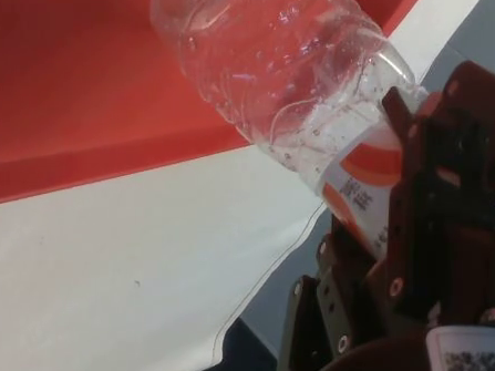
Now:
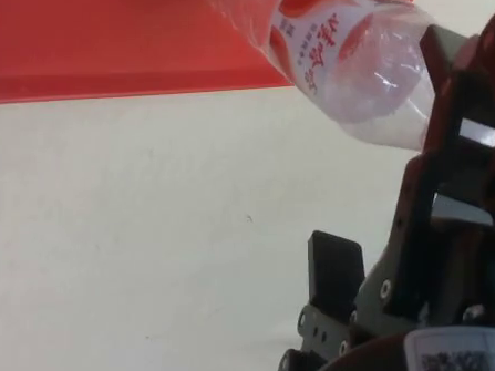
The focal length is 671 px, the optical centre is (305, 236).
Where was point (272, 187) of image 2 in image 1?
[173, 248]
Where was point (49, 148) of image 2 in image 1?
out of view
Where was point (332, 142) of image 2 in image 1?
[244, 194]
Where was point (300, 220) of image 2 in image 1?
[190, 274]
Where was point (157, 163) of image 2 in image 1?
[56, 249]
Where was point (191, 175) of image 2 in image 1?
[90, 253]
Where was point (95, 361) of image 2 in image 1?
out of view
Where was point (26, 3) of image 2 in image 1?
out of view
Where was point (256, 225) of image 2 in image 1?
[145, 288]
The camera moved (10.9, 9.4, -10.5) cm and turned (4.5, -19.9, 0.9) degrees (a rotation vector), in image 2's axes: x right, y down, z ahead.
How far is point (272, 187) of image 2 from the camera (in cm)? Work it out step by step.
Same point in image 1: (173, 248)
Lens distortion: small
With the camera's turn undone = (173, 248) rotated by (-4.5, 19.9, -0.9) degrees = (409, 301)
Disparity in x = 409 - 272 = 137 px
Pixels from centre = 409 - 305 = 104 px
Depth = (focal length · move right - pixels from centre · move ahead) / disparity = (671 · 10.9 - 104 · (-10.5)) / 137 = (7313.9 - (-1092)) / 137 = 8405.9 / 137 = 61.4 cm
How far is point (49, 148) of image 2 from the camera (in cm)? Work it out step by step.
Same point in image 1: out of view, so can't triangulate
Depth ≈ 44.0 cm
